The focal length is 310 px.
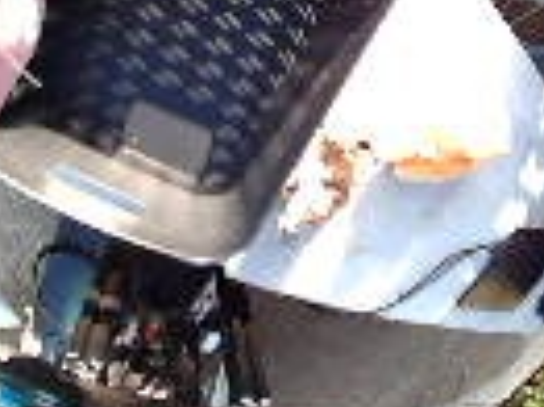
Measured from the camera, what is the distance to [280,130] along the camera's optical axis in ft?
1.014

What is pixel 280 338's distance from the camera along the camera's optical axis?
1.391 m

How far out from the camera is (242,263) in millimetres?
495

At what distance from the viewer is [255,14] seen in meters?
0.306

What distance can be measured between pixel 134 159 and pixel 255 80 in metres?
0.173

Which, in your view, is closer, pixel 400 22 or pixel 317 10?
pixel 317 10

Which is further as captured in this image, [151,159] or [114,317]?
[114,317]

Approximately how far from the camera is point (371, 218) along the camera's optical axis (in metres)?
0.494

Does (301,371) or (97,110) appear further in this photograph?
(301,371)

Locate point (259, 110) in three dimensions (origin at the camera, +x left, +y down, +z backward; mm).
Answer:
(16, -109, -363)

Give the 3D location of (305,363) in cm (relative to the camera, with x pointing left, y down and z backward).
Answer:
(-14.6, 80.4, -152.6)

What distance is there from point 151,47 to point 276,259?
35.1 cm

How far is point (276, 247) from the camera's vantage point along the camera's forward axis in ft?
1.603

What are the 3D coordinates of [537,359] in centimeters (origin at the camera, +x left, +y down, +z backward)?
(-296.0, 208.9, -277.5)

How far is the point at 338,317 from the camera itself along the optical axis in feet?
4.591

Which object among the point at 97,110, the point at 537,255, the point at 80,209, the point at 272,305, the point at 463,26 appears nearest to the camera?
the point at 80,209

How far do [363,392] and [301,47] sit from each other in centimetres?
211.5

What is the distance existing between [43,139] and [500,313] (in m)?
1.152

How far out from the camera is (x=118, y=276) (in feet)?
1.580

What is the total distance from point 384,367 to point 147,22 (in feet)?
6.591

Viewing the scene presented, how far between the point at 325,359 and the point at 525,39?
1755mm

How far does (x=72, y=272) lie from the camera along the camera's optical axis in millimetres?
652

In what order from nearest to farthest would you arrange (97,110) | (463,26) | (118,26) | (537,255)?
(118,26)
(97,110)
(463,26)
(537,255)
